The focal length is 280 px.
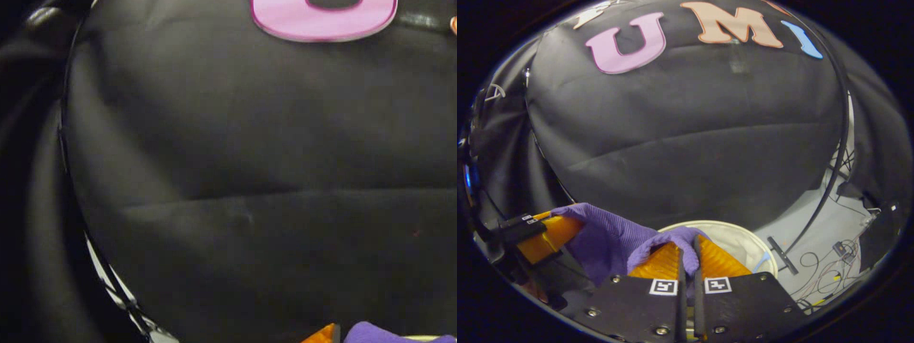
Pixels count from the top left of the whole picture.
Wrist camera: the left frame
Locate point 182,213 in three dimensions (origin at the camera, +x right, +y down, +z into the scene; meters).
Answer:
(-0.080, 0.074, 0.453)

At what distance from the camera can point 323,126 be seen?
419 mm

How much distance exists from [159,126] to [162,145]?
0.114 feet

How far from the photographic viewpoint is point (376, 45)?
1.229 feet

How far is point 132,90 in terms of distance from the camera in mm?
437

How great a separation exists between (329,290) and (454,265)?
294mm

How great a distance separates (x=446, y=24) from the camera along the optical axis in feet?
1.050

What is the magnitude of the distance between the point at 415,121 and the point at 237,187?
33.4 centimetres

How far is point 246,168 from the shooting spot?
1.450ft

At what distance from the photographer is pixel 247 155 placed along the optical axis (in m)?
0.439

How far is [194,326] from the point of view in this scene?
0.500 m

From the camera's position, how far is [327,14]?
0.382 metres

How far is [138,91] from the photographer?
43.7 cm

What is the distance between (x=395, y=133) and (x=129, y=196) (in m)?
0.471

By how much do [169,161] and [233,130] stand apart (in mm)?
117

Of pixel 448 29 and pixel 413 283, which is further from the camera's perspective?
pixel 413 283

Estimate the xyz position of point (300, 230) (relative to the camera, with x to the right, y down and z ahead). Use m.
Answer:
(0.120, 0.113, 0.443)

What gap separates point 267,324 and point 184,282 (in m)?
0.198

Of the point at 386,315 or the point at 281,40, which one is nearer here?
the point at 281,40

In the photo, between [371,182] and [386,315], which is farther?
[386,315]

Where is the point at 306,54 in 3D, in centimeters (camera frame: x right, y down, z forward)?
(10.6, -22.1, 40.5)
